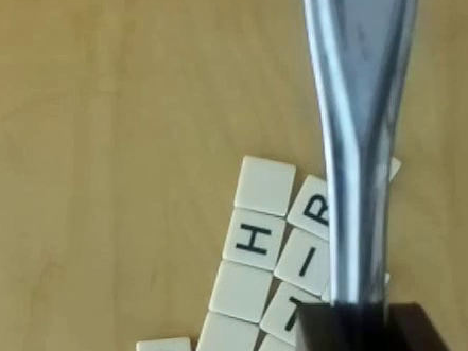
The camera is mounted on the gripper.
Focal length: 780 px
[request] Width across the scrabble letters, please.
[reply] 0.8 inches
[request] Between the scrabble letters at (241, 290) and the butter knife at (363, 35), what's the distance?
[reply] 5.4 inches
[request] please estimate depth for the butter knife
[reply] 5.8 inches
